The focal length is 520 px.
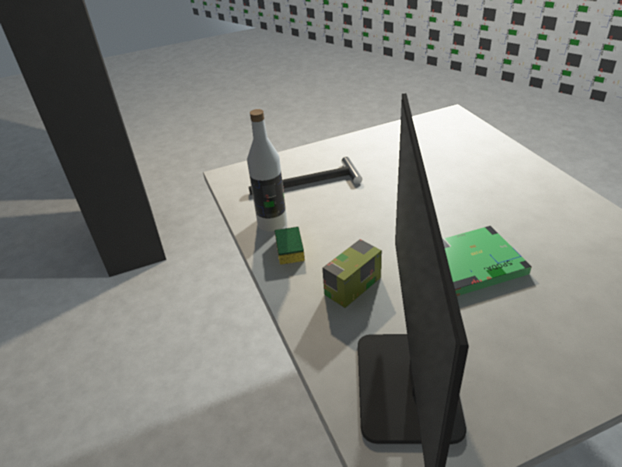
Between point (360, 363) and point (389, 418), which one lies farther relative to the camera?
point (360, 363)

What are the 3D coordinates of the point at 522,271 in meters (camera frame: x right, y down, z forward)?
(0.444, 0.079, 1.086)

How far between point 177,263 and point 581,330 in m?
1.948

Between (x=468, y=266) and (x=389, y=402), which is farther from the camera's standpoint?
(x=468, y=266)

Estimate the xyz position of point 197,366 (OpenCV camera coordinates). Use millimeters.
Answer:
(-448, 528, 2043)

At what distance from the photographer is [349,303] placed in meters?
1.066

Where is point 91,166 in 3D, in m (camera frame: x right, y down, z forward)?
(-0.913, -0.276, 2.145)

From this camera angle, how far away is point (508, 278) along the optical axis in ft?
3.563

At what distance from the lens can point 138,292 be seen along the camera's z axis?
2.397 metres

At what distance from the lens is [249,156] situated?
1.171 meters

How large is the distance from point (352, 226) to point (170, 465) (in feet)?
3.561

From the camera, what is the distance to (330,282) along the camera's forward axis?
105.1 cm

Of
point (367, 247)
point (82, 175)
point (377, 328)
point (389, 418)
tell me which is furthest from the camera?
point (82, 175)

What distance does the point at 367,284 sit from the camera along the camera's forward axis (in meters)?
1.089

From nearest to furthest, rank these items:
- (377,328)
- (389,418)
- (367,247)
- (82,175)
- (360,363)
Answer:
1. (389,418)
2. (360,363)
3. (377,328)
4. (367,247)
5. (82,175)

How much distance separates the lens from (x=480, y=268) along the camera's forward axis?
1090 millimetres

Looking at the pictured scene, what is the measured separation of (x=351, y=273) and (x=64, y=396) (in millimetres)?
1501

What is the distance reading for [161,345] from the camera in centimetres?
214.2

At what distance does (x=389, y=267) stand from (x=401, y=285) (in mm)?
229

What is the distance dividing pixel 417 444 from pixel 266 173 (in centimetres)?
64.6

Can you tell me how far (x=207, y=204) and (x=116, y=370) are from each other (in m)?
1.134

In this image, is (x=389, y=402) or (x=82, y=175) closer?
(x=389, y=402)

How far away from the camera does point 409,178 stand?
762 mm
